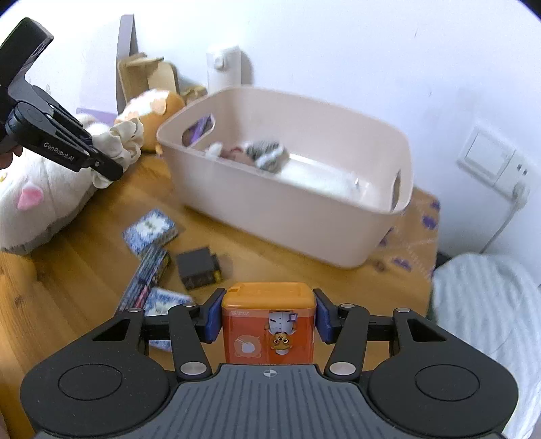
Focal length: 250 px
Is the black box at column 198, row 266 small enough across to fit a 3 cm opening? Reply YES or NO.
NO.
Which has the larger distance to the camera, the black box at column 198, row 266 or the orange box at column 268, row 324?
The black box.
